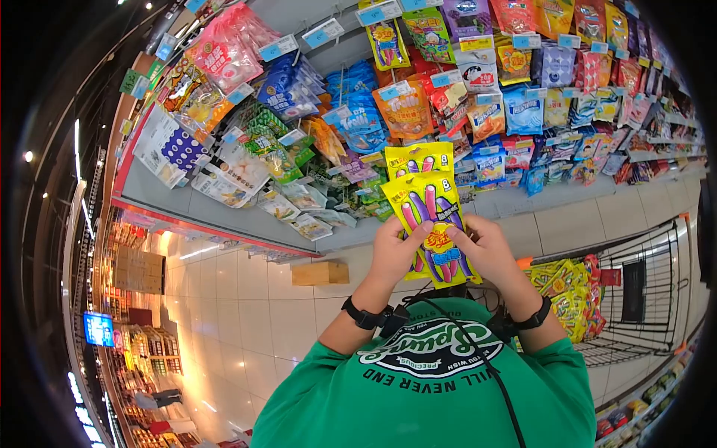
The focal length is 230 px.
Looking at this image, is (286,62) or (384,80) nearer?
(286,62)

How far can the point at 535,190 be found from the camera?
1.018 meters

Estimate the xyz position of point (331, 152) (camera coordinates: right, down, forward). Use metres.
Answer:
(-0.128, -0.295, 0.816)

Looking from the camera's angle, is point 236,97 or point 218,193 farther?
point 218,193

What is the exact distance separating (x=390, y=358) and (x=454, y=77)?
617 mm

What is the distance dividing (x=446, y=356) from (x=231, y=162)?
95.3 centimetres

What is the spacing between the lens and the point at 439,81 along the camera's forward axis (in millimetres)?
465

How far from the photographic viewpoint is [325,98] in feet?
2.394

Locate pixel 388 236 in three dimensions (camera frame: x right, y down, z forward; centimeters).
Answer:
(3.4, 0.7, 34.8)

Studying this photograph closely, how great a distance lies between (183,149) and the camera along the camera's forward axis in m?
0.566

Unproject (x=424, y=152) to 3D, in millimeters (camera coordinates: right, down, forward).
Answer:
(84, -114, 309)

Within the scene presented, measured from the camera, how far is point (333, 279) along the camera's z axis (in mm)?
1561

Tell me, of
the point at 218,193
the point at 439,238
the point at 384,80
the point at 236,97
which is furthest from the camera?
the point at 218,193

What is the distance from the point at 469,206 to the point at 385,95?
3.175 ft

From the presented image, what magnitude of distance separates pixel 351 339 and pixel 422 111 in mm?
673

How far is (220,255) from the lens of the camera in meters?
2.523

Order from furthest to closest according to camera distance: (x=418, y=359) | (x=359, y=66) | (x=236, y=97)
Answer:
1. (x=359, y=66)
2. (x=236, y=97)
3. (x=418, y=359)

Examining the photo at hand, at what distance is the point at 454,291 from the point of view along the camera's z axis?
1.853 ft

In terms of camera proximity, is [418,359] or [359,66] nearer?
[418,359]

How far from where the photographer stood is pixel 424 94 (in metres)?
0.594

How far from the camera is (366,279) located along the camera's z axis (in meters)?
0.368

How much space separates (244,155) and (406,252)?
0.778m

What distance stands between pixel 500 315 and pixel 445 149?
293mm
